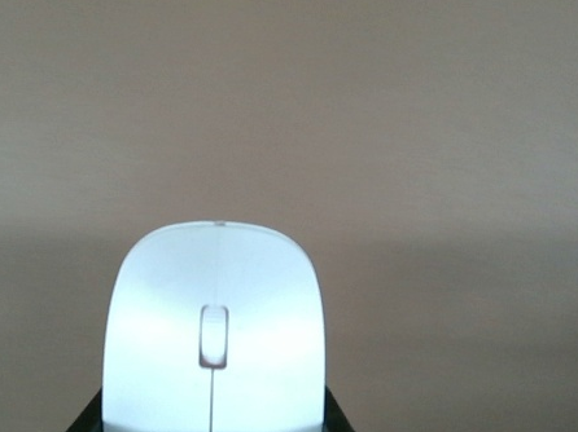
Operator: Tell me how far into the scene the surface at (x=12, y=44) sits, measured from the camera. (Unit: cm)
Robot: 26.4
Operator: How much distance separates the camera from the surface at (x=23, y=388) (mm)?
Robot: 265
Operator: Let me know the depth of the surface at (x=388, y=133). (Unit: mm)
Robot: 272
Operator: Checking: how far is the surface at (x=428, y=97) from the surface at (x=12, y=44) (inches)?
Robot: 8.9
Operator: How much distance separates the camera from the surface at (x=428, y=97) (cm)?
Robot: 27.2
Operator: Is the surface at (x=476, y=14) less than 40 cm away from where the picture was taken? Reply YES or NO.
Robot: YES
